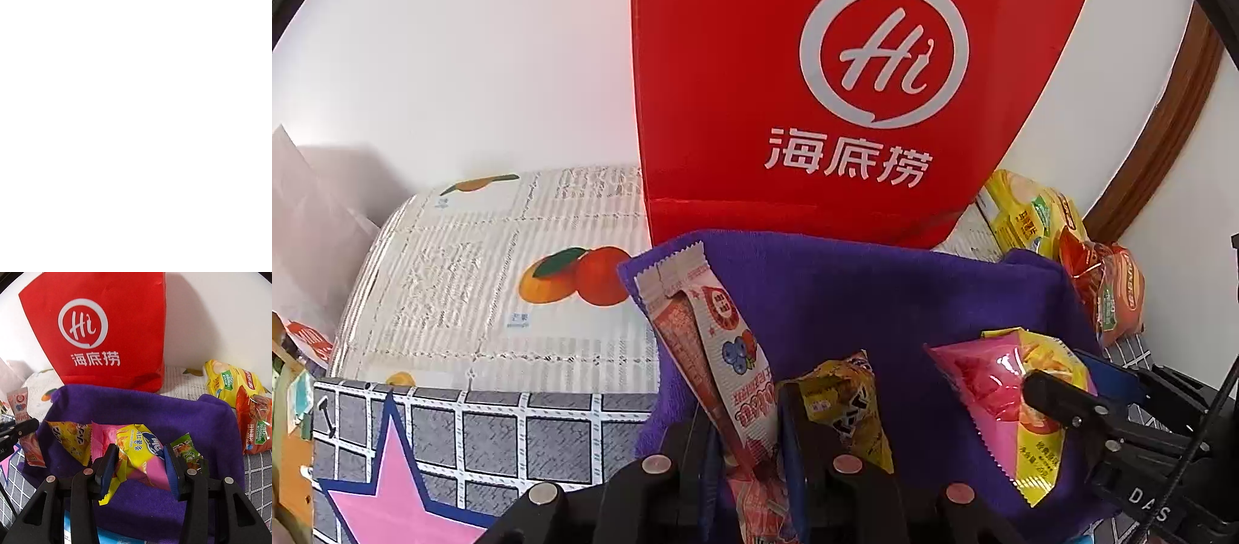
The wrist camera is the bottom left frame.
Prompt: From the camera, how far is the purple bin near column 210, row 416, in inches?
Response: approximately 7.1 inches

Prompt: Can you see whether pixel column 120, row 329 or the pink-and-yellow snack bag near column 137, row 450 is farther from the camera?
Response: pixel column 120, row 329

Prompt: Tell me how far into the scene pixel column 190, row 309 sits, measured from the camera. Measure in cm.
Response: approximately 19.0 centimeters

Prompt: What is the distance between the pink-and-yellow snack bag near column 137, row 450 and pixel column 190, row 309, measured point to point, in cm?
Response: approximately 27.5 centimeters

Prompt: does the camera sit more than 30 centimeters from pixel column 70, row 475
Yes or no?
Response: no

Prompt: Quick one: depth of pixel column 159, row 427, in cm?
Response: approximately 20.2 centimeters

